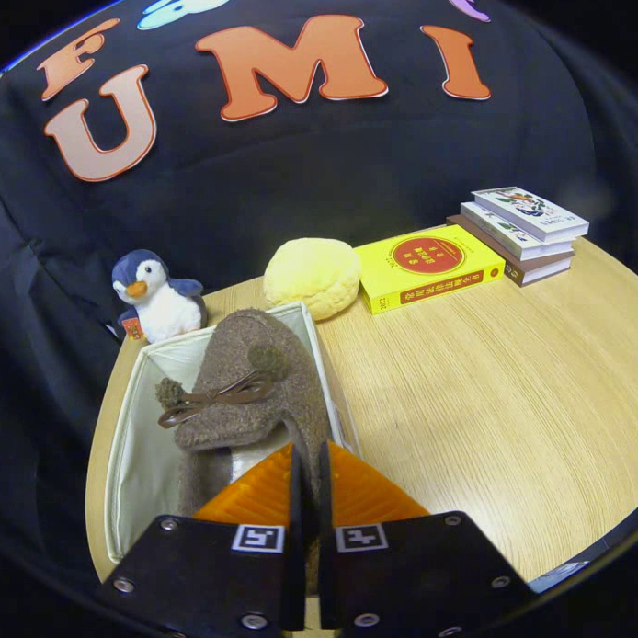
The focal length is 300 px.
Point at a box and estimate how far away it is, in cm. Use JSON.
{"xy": [129, 440], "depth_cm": 21.6}
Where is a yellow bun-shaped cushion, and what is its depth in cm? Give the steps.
Position in the image: (313, 275)
Endpoints: (263, 279), (359, 279)
Size in pixels = 359 − 263 = 96 px
True size ≈ 15.2 cm
Distance = focal length × true size / size in pixels = 300 × 15.2 / 96 = 47.5 cm
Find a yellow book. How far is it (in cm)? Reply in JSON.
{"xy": [427, 270], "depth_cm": 48.4}
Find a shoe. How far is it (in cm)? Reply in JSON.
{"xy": [248, 385], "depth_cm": 15.7}
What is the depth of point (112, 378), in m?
0.525
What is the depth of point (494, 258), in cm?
46.6
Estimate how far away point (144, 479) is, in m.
0.208
